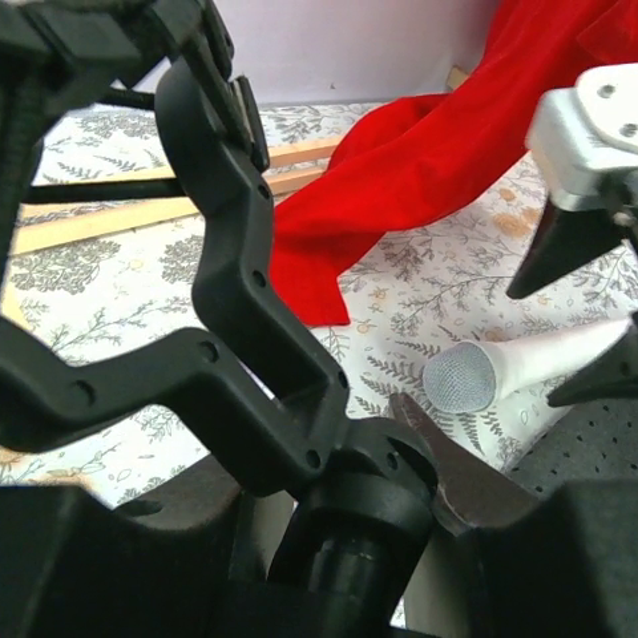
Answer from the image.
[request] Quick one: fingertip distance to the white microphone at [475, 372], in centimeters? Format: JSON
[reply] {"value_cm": 22.7}
